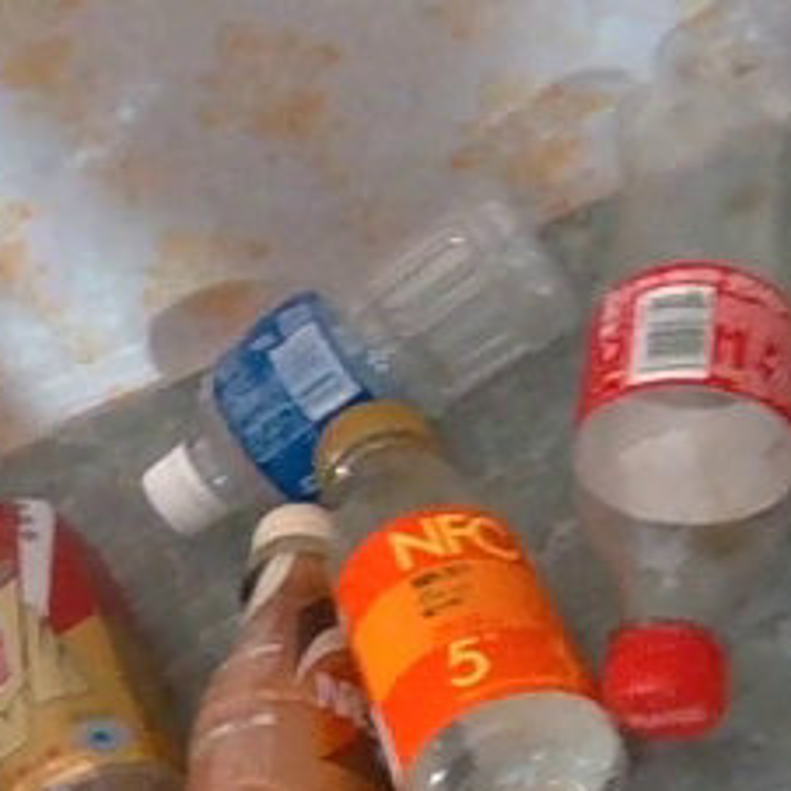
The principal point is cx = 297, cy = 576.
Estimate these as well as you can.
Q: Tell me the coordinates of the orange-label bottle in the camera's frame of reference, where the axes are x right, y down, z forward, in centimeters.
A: (4.3, 1.7, 35.0)
